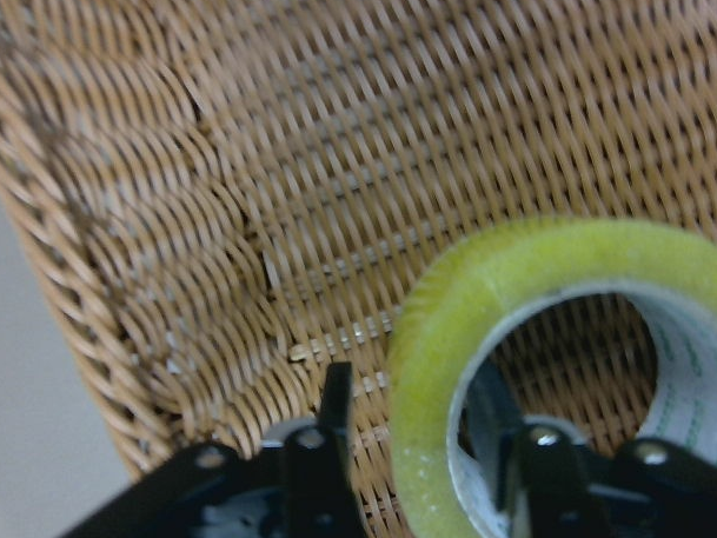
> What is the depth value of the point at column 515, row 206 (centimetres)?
20.4cm
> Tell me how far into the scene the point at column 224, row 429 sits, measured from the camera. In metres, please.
0.183m
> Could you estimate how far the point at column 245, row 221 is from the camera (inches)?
8.3in
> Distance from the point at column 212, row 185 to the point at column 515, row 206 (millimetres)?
113mm
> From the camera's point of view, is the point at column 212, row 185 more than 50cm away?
no
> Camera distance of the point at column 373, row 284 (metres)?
0.209m
